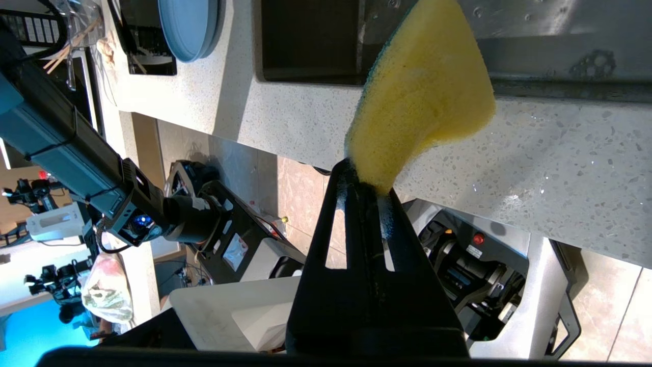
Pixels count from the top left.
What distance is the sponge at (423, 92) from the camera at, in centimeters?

14.1 centimeters.

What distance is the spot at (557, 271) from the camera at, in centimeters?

79.0 centimeters.

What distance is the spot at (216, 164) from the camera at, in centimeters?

253.2 centimeters.

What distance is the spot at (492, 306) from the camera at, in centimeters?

101.9 centimeters.

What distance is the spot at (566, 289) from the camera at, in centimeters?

80.8 centimeters.

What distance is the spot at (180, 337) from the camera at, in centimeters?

27.9 centimeters.

